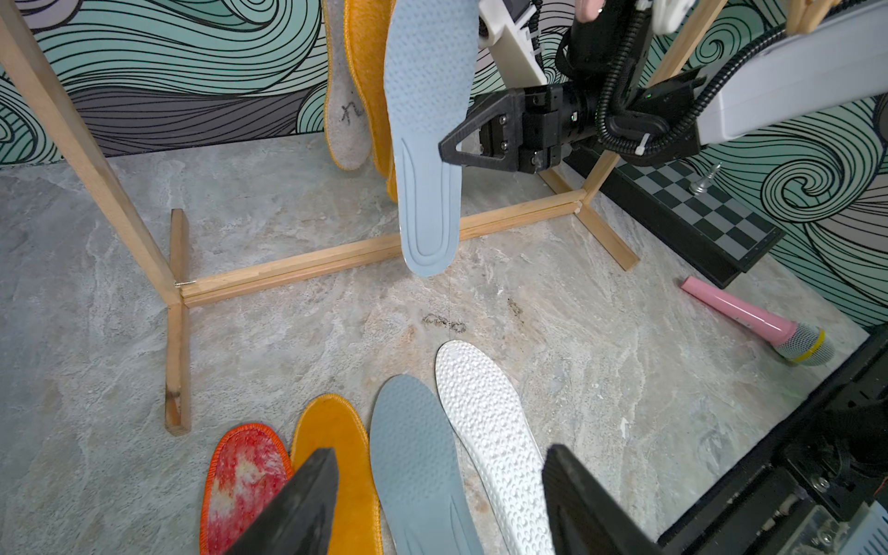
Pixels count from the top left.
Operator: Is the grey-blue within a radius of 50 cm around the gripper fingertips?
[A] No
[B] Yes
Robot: [B]
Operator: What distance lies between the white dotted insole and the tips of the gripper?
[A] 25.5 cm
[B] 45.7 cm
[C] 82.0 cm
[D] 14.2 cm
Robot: [A]
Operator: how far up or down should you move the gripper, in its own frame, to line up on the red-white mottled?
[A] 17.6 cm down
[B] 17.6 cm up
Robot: [A]
